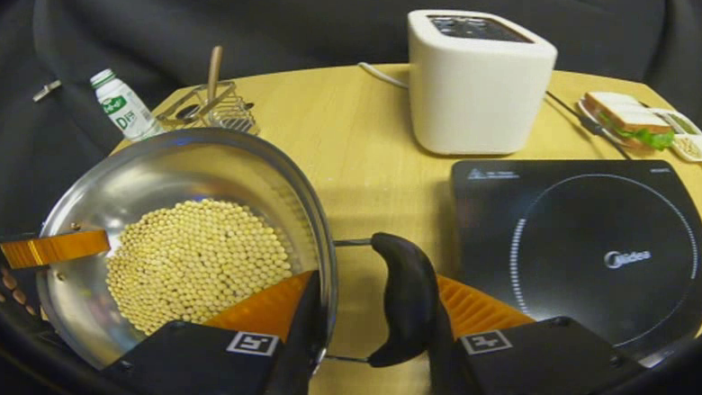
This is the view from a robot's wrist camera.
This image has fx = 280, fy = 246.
Farther one, the point at column 178, row 281 or the point at column 510, row 141? the point at column 510, row 141
Depth to the point at column 490, row 219, please. 17 cm
What is the Euclidean distance between the point at column 351, row 215 and the point at column 506, row 331? 20 cm
How much extra depth does the point at column 273, row 268 have over the point at column 506, row 331? 12 cm
Estimate depth: the point at column 351, row 215. 26 cm
Estimate how far from the lens the point at column 463, row 204 is. 19 cm
